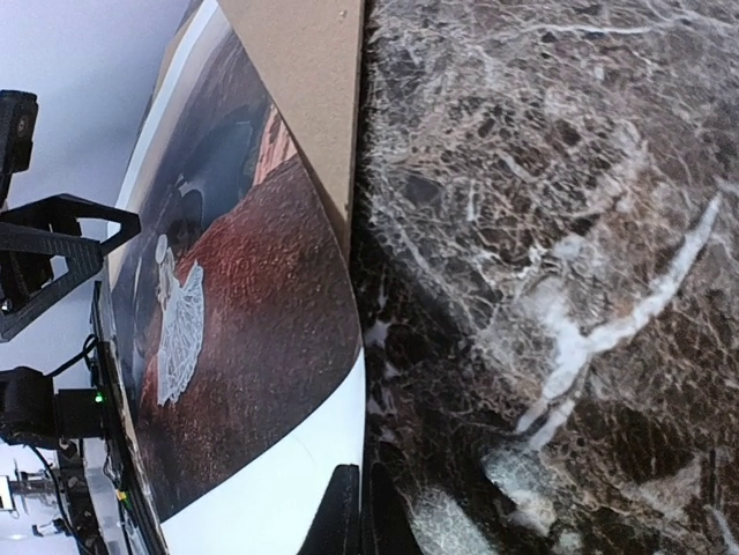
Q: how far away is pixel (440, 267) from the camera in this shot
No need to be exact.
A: Pixel (440, 267) sits about 10 centimeters away.
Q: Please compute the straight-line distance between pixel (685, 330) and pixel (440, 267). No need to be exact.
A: I get 6 centimeters.
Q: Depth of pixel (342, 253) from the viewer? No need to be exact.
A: Pixel (342, 253) sits about 12 centimeters away.
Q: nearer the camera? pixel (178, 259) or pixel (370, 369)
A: The closer one is pixel (370, 369).
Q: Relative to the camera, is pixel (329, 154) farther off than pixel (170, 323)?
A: no
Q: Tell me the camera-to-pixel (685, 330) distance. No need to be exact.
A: Looks like 6 centimeters.
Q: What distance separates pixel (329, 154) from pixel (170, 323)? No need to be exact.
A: They're about 17 centimeters apart.
